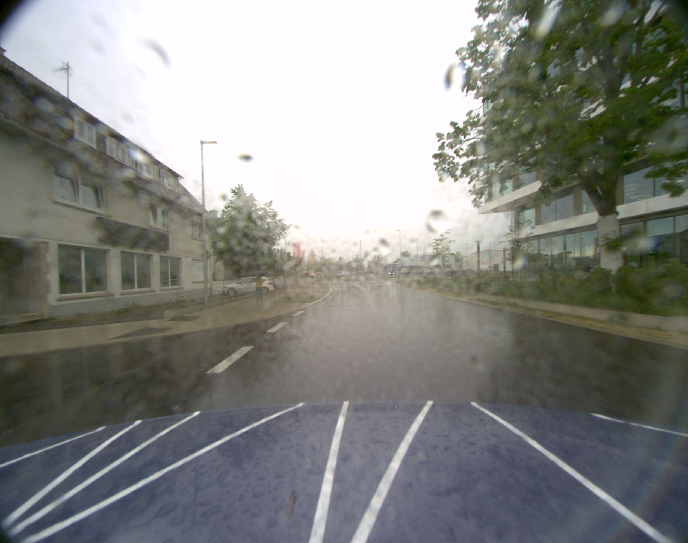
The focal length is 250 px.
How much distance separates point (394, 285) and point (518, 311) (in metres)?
27.1

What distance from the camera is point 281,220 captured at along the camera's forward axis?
29083 mm

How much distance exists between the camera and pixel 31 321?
27.6 feet

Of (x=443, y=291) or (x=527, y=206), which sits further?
(x=527, y=206)

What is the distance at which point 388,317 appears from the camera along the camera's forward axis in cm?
959

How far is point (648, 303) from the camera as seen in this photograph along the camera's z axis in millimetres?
6546

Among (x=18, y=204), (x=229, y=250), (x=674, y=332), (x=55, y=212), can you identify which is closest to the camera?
(x=674, y=332)

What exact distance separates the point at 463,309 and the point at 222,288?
67.7 feet

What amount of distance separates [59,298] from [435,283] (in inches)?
1039

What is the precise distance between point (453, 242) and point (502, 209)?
448 inches

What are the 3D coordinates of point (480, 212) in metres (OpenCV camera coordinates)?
(19.66, -8.40, 35.79)

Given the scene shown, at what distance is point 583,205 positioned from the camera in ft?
77.4

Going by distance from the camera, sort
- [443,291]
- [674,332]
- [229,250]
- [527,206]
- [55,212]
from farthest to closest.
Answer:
[527,206] → [229,250] → [443,291] → [55,212] → [674,332]

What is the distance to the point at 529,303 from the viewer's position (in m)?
10.1

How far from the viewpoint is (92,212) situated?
1086 cm

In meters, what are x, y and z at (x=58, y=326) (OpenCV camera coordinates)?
(-9.95, 1.92, 8.74)

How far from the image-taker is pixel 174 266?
63.1 ft

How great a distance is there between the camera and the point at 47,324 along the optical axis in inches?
338

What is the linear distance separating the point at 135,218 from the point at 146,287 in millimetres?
3782

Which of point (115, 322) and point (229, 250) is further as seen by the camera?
point (229, 250)

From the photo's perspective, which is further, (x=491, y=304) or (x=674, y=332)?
(x=491, y=304)

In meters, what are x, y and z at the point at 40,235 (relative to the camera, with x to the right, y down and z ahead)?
(-10.54, -1.23, 8.80)

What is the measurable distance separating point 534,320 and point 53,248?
668 inches
